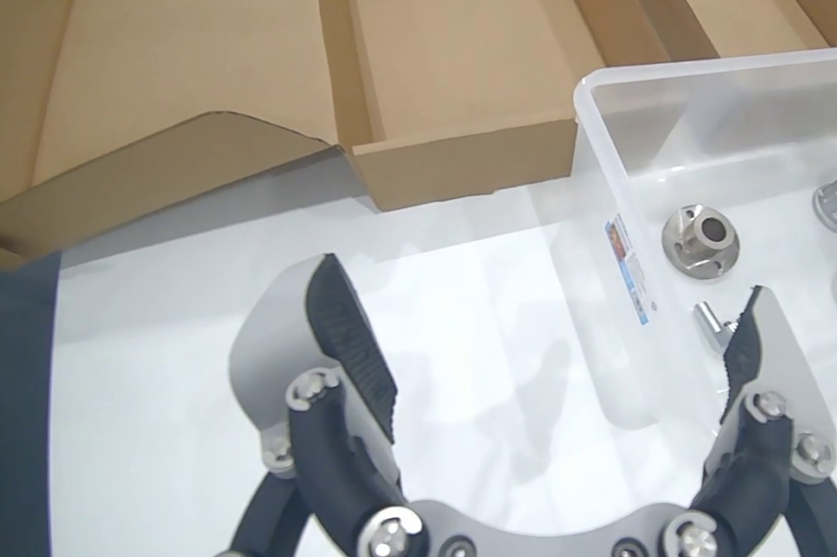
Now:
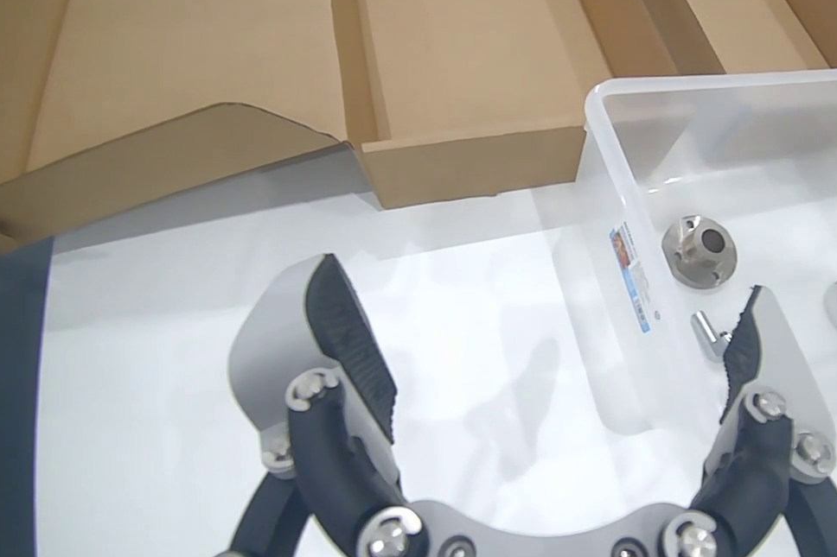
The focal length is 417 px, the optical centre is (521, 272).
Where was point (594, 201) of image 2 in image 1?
[590, 194]
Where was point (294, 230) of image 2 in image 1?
[293, 235]
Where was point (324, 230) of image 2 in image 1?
[323, 233]
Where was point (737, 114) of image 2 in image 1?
[733, 99]
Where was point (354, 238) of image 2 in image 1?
[351, 242]
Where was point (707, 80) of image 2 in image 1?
[700, 66]
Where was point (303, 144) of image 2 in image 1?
[295, 150]
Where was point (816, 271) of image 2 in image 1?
[823, 256]
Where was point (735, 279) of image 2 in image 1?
[738, 267]
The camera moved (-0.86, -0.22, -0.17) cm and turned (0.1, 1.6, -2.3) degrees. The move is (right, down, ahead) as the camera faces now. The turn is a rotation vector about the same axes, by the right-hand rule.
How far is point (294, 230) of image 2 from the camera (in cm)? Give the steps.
Match in image 1: (293, 235)
Lens distortion: small
Without the rotation = (293, 235) rotated by (-0.1, -1.6, 2.3) degrees = (279, 226)
Parallax in x = 279 - 294 = -15 px
Pixels from centre = 279 - 521 = -242 px
Depth = (focal length × move right - pixels from centre × move ahead) / parallax = (417 × (-0.86) - (-242) × (-0.17)) / (-15) = (-358.62 - 41.14) / (-15) = -399.76 / (-15) = 26.7 cm
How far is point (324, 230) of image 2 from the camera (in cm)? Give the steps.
Match in image 1: (323, 233)
Lens distortion: small
Without the rotation = (323, 233) rotated by (-0.1, -1.6, 2.3) degrees = (310, 225)
Parallax in x = 310 - 324 = -14 px
Pixels from centre = 310 - 521 = -211 px
Depth = (focal length × move right - pixels from centre × move ahead) / parallax = (417 × (-0.86) - (-211) × (-0.17)) / (-14) = (-358.62 - 35.87) / (-14) = -394.49 / (-14) = 28.2 cm
